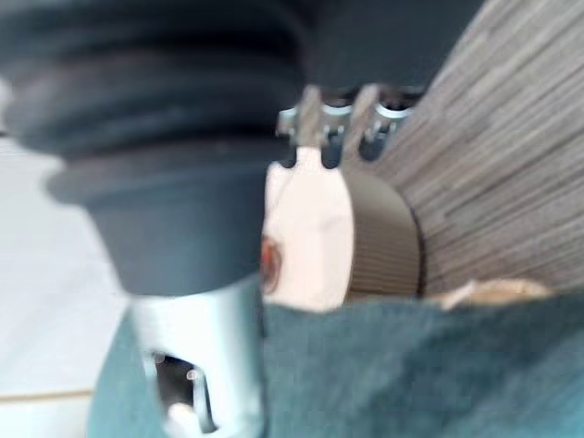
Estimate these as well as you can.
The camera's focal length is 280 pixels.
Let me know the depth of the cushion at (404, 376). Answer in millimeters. roughly 96 millimeters
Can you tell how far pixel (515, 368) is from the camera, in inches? roughly 3.1 inches
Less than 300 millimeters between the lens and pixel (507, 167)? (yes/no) no
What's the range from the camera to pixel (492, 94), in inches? roughly 25.6 inches
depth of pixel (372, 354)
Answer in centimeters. roughly 10.8 centimeters
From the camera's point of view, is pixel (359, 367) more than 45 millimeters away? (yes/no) yes
